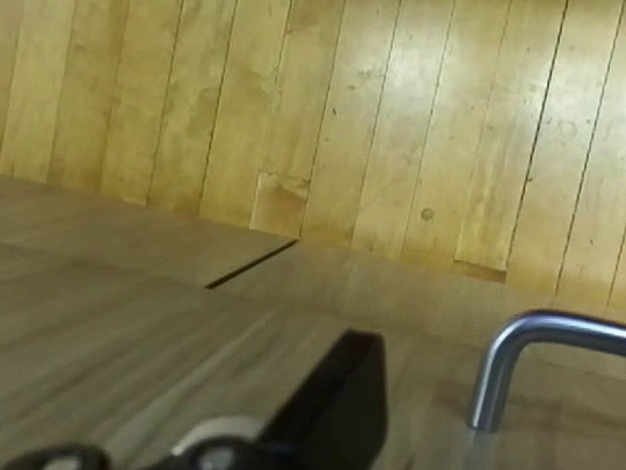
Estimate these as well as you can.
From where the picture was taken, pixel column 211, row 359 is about 21.0 cm away.
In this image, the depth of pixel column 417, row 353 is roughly 24.5 cm.
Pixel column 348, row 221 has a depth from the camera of 93.7 cm.
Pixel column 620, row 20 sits 85.9 cm from the camera.
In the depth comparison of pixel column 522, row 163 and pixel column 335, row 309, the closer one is pixel column 335, row 309.
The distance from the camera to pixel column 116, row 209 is 88.6 cm.
